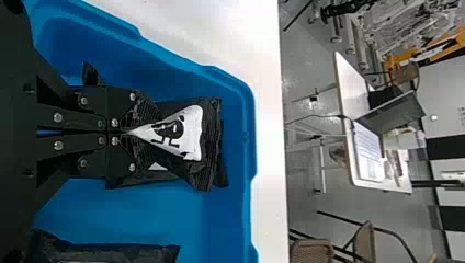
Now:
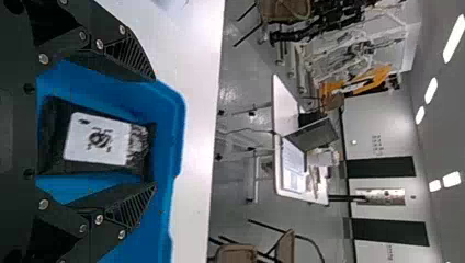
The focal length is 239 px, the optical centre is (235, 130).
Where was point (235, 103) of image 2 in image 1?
[292, 90]
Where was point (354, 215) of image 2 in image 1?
[443, 202]
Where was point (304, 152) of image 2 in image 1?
[379, 135]
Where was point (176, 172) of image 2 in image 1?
[251, 173]
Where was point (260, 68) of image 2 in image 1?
[314, 50]
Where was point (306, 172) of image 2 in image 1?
[384, 158]
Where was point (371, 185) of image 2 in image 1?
[461, 167]
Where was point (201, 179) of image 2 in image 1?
[274, 177]
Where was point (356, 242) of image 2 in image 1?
[449, 234]
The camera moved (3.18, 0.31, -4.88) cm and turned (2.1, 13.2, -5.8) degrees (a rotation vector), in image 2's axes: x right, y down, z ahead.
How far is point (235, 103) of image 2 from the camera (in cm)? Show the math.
Match in image 1: (292, 90)
Lens distortion: small
Without the rotation = (292, 90) rotated by (-2.1, -13.2, 5.8) degrees = (239, 103)
Disparity in x = 239 − 235 = 4 px, too small to triangulate
Estimated depth ≈ 228.3 cm
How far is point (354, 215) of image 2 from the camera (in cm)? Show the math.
Match in image 1: (443, 202)
Lens distortion: small
Without the rotation = (443, 202) rotated by (-2.1, -13.2, 5.8) degrees = (356, 216)
Disparity in x = 356 − 354 = 2 px, too small to triangulate
Estimated depth ≈ 708.7 cm
